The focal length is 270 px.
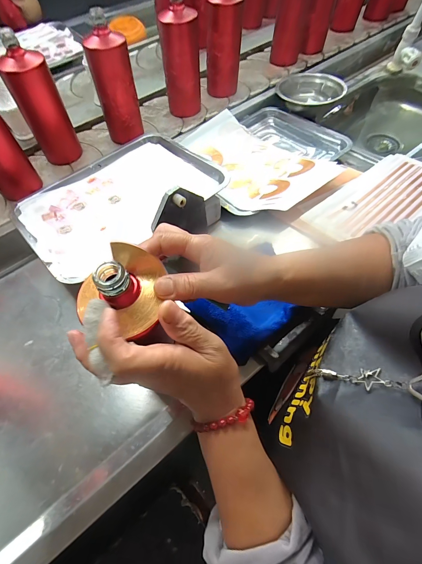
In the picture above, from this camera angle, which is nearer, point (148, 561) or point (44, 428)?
point (44, 428)

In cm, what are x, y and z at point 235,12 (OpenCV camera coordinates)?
(5.4, -62.1, 66.6)

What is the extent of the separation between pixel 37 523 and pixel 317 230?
57.1cm

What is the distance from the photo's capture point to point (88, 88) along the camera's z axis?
785 millimetres

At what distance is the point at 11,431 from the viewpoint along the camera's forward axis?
32.8 centimetres

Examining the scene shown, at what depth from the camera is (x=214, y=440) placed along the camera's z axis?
223 millimetres

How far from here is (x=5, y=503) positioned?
284mm

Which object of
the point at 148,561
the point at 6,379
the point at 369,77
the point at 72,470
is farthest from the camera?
the point at 369,77

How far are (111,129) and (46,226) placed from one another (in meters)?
0.318

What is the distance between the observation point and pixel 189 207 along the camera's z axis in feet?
1.384

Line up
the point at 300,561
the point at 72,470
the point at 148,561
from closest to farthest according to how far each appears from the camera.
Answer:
1. the point at 300,561
2. the point at 72,470
3. the point at 148,561

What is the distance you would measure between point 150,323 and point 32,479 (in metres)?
0.276

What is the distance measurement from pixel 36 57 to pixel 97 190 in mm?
244

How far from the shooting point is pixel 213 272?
8.77 inches

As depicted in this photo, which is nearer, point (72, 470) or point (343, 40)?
point (72, 470)

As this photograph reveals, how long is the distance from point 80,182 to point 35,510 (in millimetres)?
524

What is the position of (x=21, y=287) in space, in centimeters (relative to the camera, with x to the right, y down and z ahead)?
(-34.2, 1.2, 46.2)

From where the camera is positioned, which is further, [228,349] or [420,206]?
[420,206]

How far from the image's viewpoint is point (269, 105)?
2.320 ft

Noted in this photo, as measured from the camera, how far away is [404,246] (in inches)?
11.72

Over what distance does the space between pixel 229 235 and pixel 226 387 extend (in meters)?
0.362

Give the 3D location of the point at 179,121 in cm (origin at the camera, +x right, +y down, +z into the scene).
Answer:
(-8.4, -40.0, 69.7)

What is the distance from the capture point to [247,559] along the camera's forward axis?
197mm
